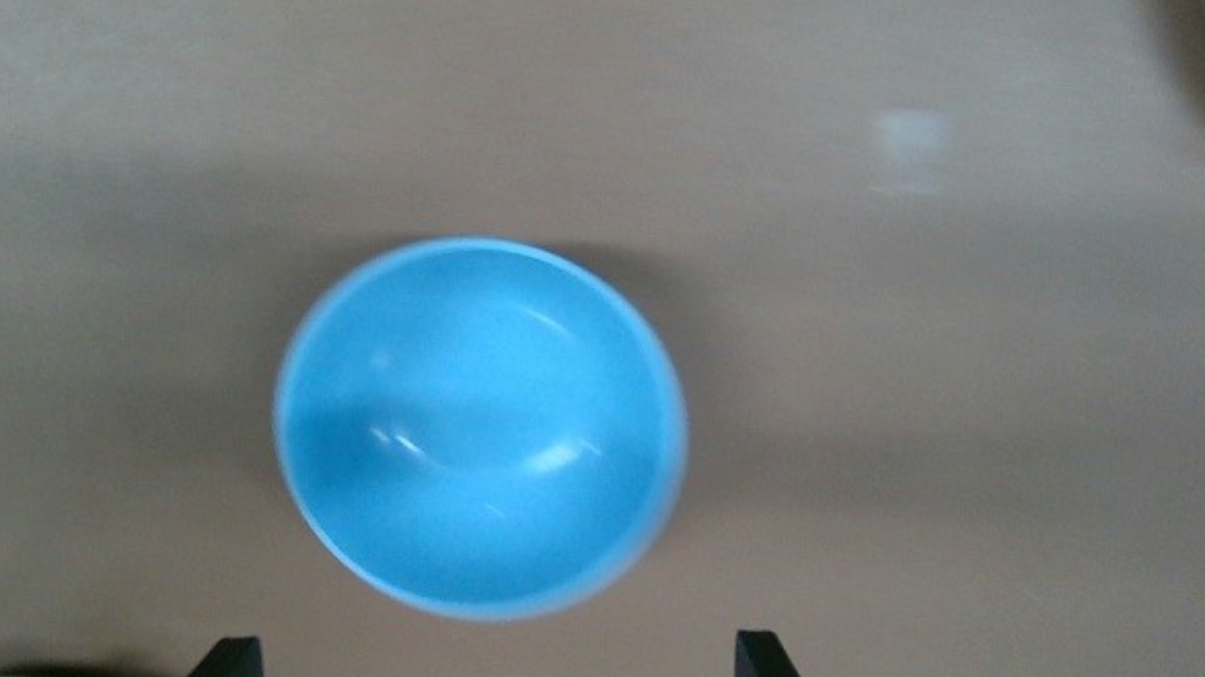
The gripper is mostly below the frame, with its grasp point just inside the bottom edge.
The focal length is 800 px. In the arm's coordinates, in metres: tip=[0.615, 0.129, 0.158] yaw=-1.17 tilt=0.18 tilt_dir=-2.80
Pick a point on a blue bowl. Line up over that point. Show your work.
Blue bowl: at (480, 410)
Where the gripper would land: (530, 405)
Offset right in the picture ≈ -0.020 m
Offset up in the picture ≈ -0.003 m
Picture right, in the arm's axes = (cos(yaw), sin(yaw)) = (cos(-1.17), sin(-1.17)) = (0.390, -0.921)
Picture up, in the arm's axes = (-sin(yaw), cos(yaw)) = (0.921, 0.390)
Move = offset right × picture right + offset up × picture up = -0.020 × (0.390, -0.921) + (-0.003) × (0.921, 0.390) = (-0.011, 0.017) m
Target = tip + move = (0.615, 0.129) + (-0.011, 0.017) = (0.604, 0.146) m
Distance to move = √((-0.011)² + 0.017²) = 0.02025 m
Already lined up (within 0.02 m)? 0.02025 ≥ 0.02, so no
